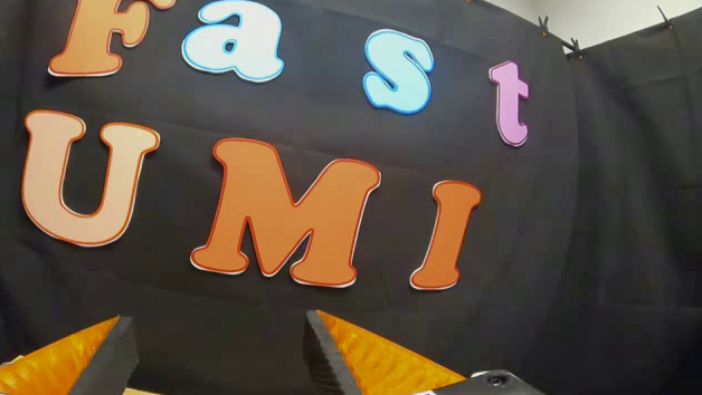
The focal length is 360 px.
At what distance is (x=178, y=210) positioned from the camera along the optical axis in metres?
0.654

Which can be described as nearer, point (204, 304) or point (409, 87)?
point (204, 304)

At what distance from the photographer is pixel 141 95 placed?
636 mm

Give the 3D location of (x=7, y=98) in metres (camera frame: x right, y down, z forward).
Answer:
(-0.781, -0.255, 0.513)

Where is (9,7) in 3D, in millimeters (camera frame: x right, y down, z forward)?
(-849, -582, 482)

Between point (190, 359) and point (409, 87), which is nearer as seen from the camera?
point (190, 359)

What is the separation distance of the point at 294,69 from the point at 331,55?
109mm

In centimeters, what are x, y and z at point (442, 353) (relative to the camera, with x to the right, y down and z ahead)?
(29.8, 48.7, 91.0)

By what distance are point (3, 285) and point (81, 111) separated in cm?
52.3

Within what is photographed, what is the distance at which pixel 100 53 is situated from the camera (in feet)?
1.970

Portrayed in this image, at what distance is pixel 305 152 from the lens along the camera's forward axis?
0.748 metres

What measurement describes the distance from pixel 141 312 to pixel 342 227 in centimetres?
47.7

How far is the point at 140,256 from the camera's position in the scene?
0.626m

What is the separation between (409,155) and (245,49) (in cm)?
47.4

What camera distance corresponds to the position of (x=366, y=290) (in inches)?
31.39

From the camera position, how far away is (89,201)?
59.0cm

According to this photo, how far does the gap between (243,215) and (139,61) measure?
0.464m

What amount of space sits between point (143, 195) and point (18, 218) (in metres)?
0.320

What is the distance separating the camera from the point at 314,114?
0.770 m

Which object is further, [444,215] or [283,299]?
[444,215]

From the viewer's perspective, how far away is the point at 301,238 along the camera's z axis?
0.733m
